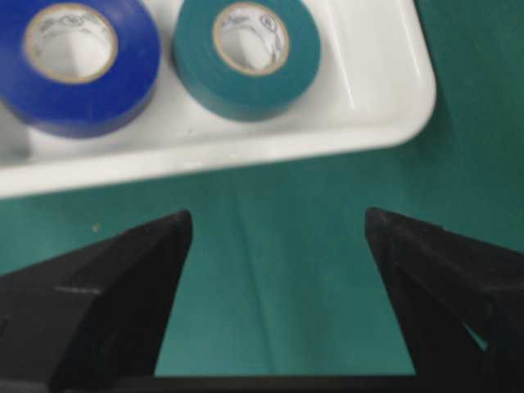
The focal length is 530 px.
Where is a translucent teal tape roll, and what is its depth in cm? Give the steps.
Location: (235, 89)
Endpoints: (175, 60), (319, 60)
Span in the image = 319 − 175 = 144 px
True span ≈ 7.0 cm
Depth = focal length × true span ÷ span in the image = 530 × 7.0 ÷ 144 = 25.8 cm
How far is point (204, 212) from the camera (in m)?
0.253
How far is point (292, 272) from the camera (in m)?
0.258
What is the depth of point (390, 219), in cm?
13.7
